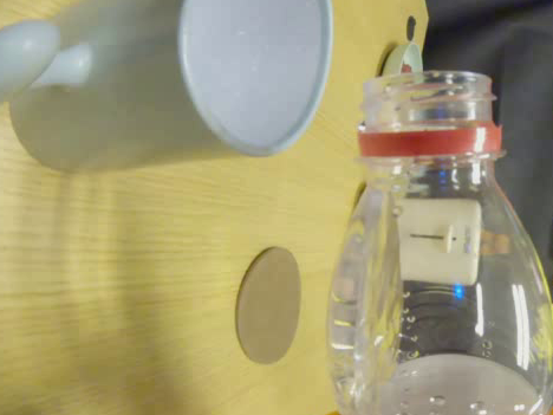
Work out how far point <431, 102> is from the camera's viewpoint. In centimetres, please. Answer in a sentence.
Point <431, 102> lies at roughly 7.7 cm from the camera.
The round brown coaster near <268, 304> closer than point <447, 37>?
yes
Point <130, 272> is how far from the camera? In centimetres, please. Answer in a sentence.
Measured from the camera, point <130, 272> is 23.2 cm away.
Camera distance of point <143, 400>? In centimetres, please. Answer in a sentence.
The image puts point <143, 400> at a depth of 22.2 cm.
Which one's nearer, point <192, 339> or point <526, 19>? Answer in a sentence.
Of point <526, 19> and point <192, 339>, the one nearer the lens is point <192, 339>.
How far away does point <293, 234> sit from the point where this was shot? In centimetres, please. Answer in a sentence.
Point <293, 234> has a depth from the camera of 40.2 cm.
